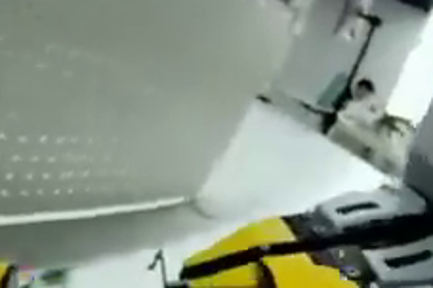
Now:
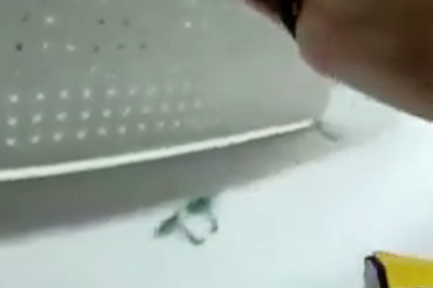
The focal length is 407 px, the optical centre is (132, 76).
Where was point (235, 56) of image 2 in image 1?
[108, 131]
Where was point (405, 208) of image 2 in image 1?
out of view
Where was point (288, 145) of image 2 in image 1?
[158, 222]
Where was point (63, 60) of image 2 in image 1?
out of view
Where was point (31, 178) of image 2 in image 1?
out of view
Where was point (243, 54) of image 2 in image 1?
[117, 130]
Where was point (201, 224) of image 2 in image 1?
out of view
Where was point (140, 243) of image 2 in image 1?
out of view
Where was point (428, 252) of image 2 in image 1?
out of view
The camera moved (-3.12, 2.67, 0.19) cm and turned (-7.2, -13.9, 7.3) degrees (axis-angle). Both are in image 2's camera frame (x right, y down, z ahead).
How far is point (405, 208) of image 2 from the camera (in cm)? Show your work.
Match in image 1: out of view, so can't triangulate
Depth by eye ≈ 48.9 cm
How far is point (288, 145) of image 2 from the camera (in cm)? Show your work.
Match in image 1: (158, 222)
Lens distortion: too large to triangulate
Depth by eye ≈ 60.8 cm
